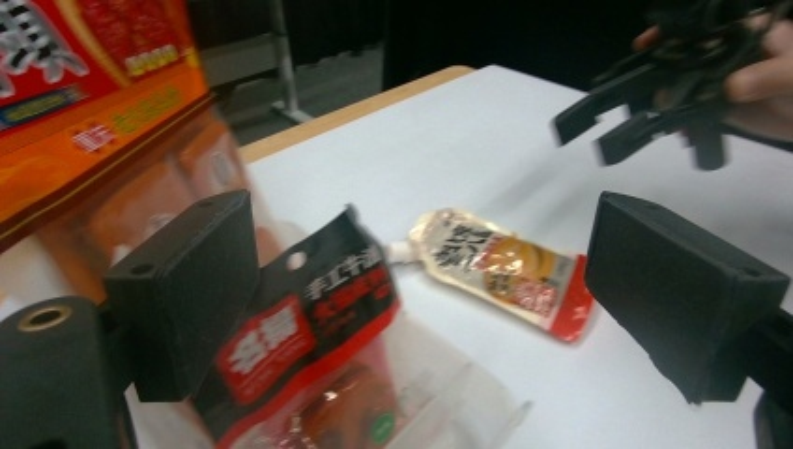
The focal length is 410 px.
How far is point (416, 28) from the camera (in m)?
1.512
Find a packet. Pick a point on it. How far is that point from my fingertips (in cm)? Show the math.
Where the fingertips would meet: at (432, 232), depth ~ 11.2 cm
Packet: at (520, 275), depth ~ 32.7 cm
Ahead = object depth - fingertip depth = 32.7 - 11.2 = 21.5 cm
Right of the fingertips ~ 9.0 cm
Down from the fingertips ~ 3.9 cm
Total distance = sqrt(ahead**2 + right**2 + down**2) = sqrt(21.5**2 + 9.0**2 + 3.9**2) = 23.6 cm
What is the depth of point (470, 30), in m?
1.430
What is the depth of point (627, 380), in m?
0.277
